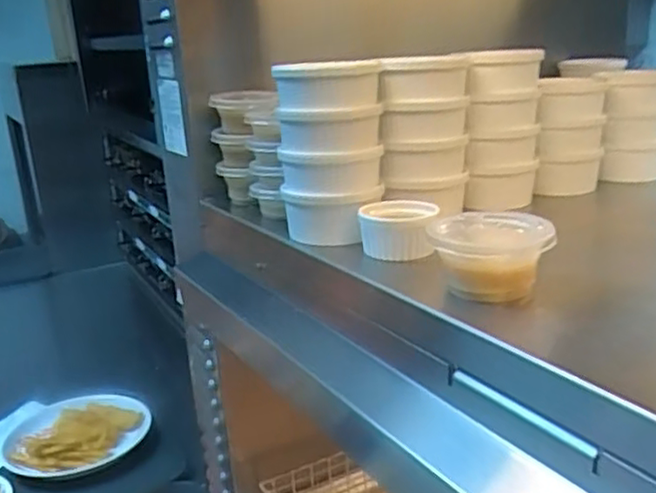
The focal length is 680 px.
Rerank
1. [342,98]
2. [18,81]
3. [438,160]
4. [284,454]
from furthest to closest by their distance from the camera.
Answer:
1. [18,81]
2. [284,454]
3. [438,160]
4. [342,98]

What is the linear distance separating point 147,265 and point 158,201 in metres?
0.32

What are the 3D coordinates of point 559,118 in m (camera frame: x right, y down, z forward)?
(0.208, -0.115, 0.609)

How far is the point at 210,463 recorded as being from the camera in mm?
845

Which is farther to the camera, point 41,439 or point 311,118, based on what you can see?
point 41,439

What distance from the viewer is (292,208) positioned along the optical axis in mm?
533

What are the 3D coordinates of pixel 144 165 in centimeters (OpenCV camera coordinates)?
(-39.6, -17.6, 146.4)

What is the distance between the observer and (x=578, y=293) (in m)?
0.71

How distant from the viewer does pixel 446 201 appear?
1.816 feet

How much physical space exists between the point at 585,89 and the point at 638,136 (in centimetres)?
8.5

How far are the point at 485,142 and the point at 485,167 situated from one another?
2.3 cm

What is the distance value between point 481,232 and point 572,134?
245 millimetres

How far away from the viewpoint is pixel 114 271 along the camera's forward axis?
179.2 cm

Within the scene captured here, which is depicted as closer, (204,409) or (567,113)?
(567,113)

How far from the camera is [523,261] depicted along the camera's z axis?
0.38 metres

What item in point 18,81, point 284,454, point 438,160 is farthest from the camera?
point 18,81

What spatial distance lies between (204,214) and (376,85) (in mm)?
263

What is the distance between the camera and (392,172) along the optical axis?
0.54m

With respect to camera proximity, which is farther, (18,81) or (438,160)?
(18,81)

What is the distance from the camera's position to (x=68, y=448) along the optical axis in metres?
1.00

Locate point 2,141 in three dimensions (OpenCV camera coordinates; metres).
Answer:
(-0.950, -0.306, 1.977)

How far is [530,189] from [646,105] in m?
0.15

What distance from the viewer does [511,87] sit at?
1.874ft
